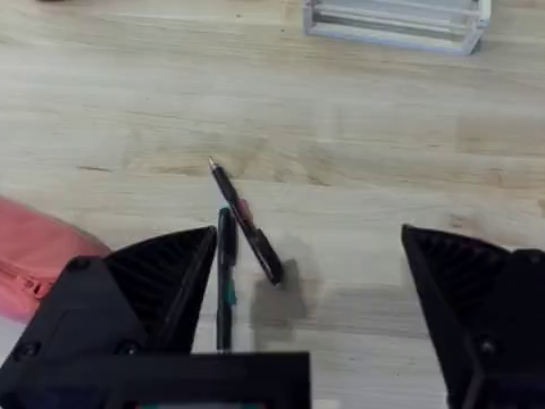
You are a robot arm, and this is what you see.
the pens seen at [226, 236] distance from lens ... 0.391 meters
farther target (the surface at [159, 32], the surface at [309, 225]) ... the surface at [159, 32]
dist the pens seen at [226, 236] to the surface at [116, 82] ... 0.212 meters
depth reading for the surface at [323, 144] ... 0.416 meters
